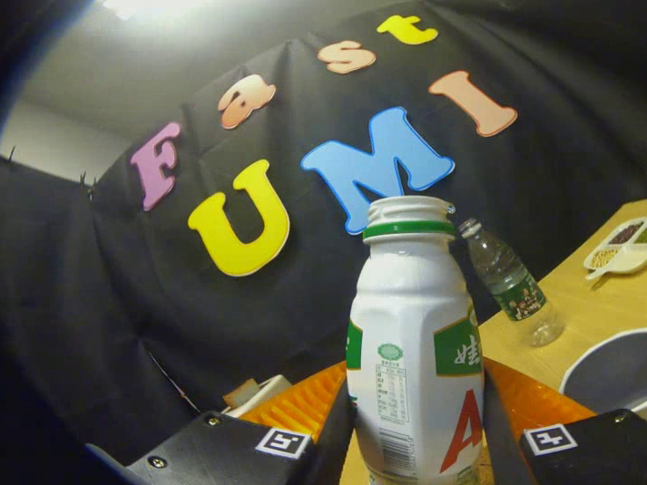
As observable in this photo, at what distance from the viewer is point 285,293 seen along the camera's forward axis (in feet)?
2.496

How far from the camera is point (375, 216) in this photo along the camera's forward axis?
0.112 meters

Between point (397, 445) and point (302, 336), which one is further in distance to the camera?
point (302, 336)

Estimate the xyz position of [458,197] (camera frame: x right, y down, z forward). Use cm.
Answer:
(33.3, -13.4, 68.2)

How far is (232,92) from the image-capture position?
0.903 m

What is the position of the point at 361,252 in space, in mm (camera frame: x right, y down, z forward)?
(93, 28, 727)

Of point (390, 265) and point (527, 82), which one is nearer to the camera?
point (390, 265)

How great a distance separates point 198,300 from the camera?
817 mm

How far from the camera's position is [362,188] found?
29.42 inches

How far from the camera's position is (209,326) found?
0.797 meters

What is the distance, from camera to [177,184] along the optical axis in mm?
903

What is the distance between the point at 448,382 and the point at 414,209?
0.072 m

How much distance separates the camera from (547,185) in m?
0.620

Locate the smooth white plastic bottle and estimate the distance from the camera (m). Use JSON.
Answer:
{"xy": [415, 359], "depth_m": 0.088}

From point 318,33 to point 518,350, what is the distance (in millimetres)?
1249

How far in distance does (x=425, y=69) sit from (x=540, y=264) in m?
0.760

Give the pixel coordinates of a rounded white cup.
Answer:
[635, 382]

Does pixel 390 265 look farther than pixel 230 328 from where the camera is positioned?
No

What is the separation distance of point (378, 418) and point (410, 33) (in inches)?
45.78
